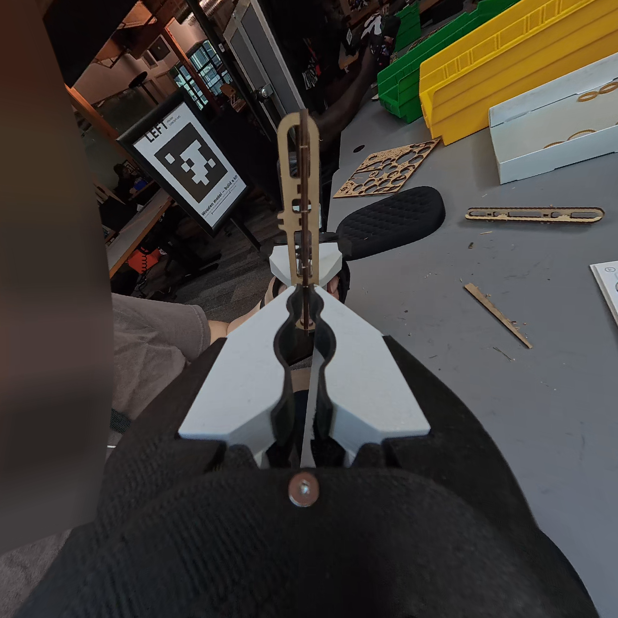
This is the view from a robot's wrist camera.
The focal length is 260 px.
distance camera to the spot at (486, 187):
15 in.
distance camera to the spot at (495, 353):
10 in.
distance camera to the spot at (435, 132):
19 in.
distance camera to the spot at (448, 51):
21 in.
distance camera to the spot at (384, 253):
16 in.
